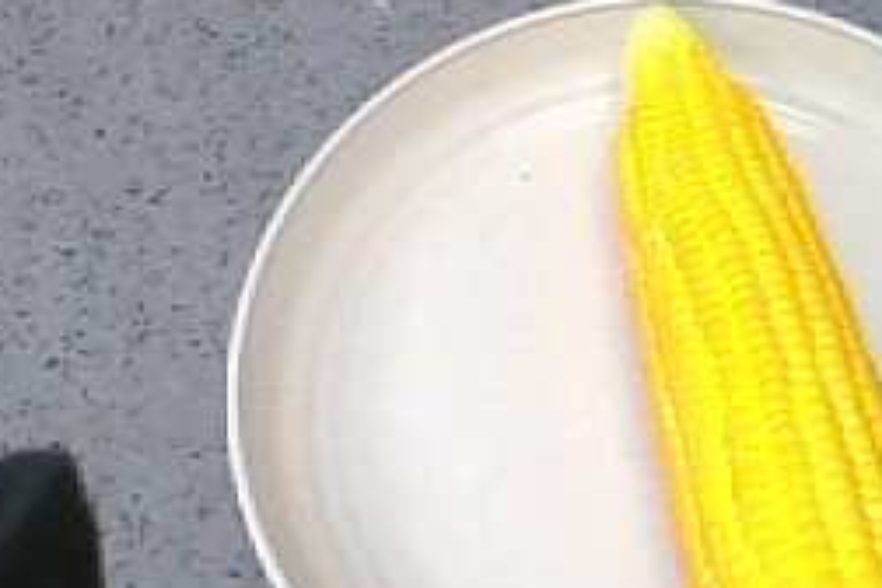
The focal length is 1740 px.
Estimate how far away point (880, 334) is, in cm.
40.0
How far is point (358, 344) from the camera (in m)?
0.395
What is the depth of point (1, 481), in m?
0.111
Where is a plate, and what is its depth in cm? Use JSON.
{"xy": [446, 481], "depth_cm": 37.9}
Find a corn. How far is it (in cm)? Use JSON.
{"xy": [820, 586], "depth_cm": 31.8}
